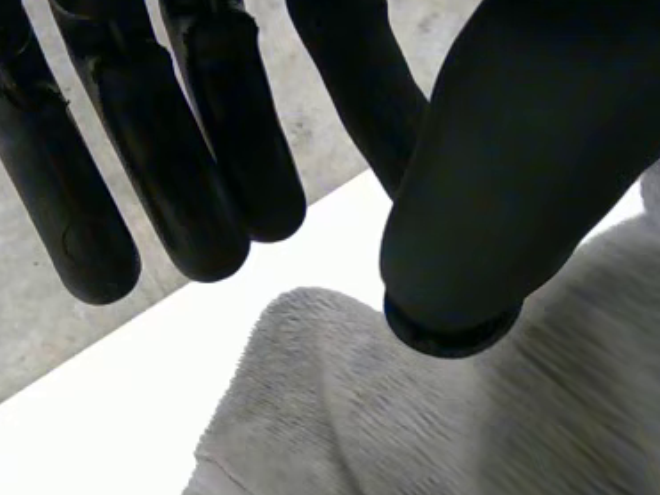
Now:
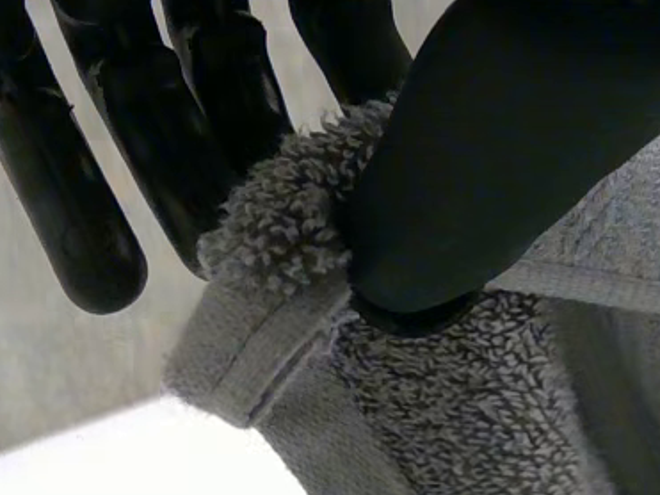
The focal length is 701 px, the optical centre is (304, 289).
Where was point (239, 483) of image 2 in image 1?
out of view
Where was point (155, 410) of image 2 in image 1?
out of view
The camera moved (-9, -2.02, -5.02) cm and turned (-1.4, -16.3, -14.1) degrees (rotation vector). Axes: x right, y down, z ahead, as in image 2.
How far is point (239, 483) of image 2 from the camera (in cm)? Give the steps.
In image 1: out of view, so can't triangulate
Estimated depth: about 46.4 cm
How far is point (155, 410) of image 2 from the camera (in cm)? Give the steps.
In image 1: out of view, so can't triangulate
Estimated depth: about 64.2 cm
